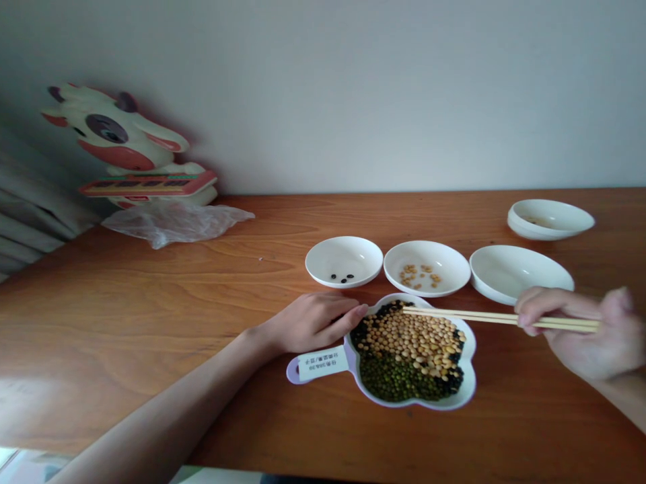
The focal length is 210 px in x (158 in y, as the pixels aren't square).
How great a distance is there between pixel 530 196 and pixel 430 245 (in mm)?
387

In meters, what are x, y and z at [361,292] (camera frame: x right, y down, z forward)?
(0.060, 0.104, 0.317)

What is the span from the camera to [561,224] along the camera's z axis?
33.1 cm

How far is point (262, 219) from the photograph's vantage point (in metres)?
0.529

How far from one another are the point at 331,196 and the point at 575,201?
560 millimetres

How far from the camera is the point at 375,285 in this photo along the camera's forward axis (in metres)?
0.332

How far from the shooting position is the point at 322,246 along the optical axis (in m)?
0.338

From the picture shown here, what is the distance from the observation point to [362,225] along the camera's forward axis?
0.451m

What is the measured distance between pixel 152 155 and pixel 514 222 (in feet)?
2.489

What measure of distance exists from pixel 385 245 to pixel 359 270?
0.329 ft

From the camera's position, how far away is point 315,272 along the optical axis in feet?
1.118

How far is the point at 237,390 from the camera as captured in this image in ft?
0.765

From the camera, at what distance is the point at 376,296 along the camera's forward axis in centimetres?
31.0

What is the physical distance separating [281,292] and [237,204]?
388mm

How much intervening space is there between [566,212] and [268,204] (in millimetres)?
637

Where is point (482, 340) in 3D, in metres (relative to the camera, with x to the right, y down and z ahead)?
(0.205, 0.170, 0.243)

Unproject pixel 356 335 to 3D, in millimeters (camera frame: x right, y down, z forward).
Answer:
(42, 154, 255)

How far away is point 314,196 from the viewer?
23.94 inches
